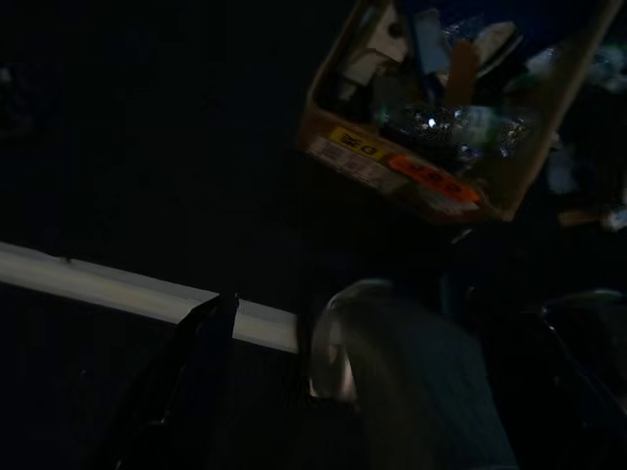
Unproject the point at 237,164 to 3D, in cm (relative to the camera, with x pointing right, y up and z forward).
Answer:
(-12.8, 11.0, 64.0)

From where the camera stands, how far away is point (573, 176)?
0.68 meters

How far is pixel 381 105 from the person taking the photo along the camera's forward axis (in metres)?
0.55

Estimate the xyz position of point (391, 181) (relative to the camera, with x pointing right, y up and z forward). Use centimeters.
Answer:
(10.7, 7.5, 57.3)

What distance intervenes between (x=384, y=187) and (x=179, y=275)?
1.149 ft

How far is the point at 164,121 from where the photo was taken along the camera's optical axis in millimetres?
634

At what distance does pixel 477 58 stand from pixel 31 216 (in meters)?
0.69

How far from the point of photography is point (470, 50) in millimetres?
520

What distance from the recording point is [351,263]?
2.121 feet

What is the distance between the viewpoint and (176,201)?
0.63 metres

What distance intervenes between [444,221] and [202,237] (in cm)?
38.3

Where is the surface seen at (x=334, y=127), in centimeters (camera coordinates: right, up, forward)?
(2.2, 13.3, 49.9)

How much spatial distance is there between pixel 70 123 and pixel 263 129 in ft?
0.99

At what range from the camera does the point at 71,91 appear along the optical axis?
624 mm

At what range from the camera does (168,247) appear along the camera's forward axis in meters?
0.63

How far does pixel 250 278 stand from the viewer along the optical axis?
0.64 meters

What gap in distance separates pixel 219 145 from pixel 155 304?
0.895 ft

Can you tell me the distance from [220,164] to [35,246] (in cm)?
31.4
